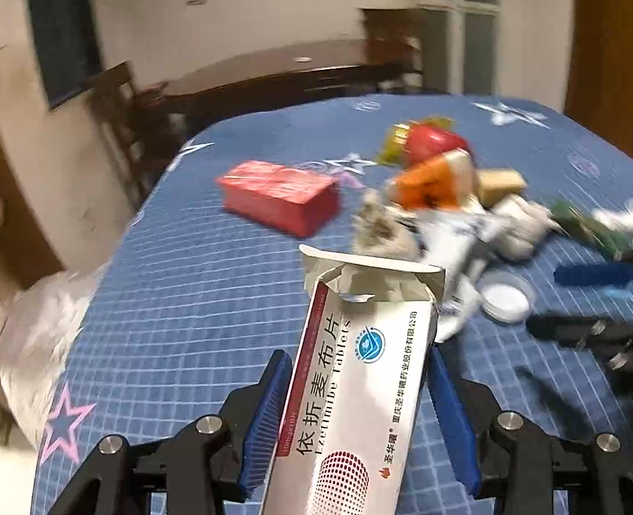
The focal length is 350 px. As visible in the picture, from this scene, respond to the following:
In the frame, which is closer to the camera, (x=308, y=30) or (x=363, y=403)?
(x=363, y=403)

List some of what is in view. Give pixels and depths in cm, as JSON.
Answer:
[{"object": "box", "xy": [352, 426], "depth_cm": 9.6}]

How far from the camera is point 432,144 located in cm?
31.2

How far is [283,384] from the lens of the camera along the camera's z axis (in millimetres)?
99

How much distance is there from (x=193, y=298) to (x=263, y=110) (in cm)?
97.2

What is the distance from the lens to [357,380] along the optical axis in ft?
0.347

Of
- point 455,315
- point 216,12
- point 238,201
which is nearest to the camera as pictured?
point 455,315

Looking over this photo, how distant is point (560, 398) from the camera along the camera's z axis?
0.160 meters

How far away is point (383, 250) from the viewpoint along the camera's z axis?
22.8 cm

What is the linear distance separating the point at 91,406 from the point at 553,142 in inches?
26.74

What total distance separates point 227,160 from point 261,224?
0.211 meters

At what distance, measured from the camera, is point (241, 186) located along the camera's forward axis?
1.148 feet

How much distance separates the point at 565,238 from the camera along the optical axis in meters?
0.267

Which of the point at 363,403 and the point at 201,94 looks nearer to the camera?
the point at 363,403

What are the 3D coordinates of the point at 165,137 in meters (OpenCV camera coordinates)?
(-0.891, -0.694, 1.797)

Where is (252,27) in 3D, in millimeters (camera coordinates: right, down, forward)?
(-450, -1450, 1820)

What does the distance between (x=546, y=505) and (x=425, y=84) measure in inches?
100.00

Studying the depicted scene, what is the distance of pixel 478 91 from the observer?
2238 millimetres
